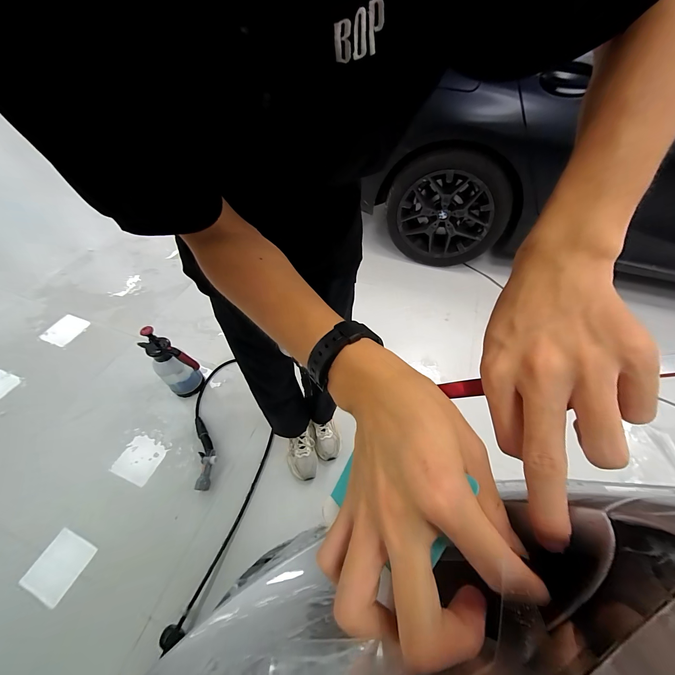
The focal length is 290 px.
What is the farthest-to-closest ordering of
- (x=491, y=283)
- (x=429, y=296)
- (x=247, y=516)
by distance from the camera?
(x=429, y=296) > (x=491, y=283) > (x=247, y=516)

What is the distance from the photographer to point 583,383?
14.2cm

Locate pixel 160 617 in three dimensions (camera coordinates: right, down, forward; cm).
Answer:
(-51.9, 81.9, 84.7)

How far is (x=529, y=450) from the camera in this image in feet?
0.487

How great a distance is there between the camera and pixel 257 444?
1190 millimetres

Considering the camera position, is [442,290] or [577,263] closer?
[577,263]

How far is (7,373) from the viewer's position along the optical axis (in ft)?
5.197

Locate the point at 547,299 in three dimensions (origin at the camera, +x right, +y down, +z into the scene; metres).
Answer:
(0.122, -0.022, 0.168)

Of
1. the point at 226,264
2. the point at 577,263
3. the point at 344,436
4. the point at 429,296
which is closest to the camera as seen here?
the point at 577,263

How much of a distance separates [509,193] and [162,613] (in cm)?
221.2

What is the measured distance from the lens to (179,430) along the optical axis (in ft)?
4.174

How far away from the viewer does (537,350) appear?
153 mm

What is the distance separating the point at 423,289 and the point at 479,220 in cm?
53.2

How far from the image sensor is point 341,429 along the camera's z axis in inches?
47.31

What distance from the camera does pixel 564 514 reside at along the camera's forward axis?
0.140 m

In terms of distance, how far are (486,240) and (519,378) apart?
1.821 m

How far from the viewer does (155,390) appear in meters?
1.394

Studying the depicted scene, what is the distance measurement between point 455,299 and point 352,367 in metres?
1.866

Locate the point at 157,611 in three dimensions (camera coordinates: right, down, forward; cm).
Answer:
(-53.7, 81.6, 86.2)

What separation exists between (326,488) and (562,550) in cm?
107.5

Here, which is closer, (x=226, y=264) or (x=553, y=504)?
(x=553, y=504)

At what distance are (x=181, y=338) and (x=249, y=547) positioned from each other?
110.4 cm

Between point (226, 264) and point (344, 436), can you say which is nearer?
point (226, 264)
